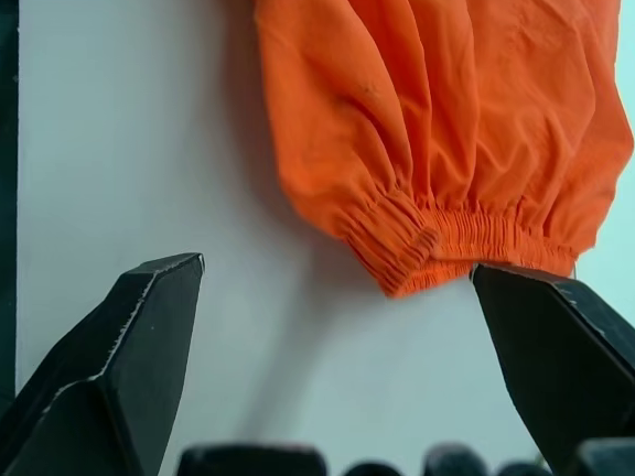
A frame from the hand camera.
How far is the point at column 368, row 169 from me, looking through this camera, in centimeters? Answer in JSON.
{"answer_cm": 15.1}
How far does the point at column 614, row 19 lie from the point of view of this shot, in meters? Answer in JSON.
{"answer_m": 0.238}
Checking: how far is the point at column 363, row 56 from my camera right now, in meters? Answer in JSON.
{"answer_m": 0.141}
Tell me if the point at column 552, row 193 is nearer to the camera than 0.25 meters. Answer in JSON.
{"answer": true}
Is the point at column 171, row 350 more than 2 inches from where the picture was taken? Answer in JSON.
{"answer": true}
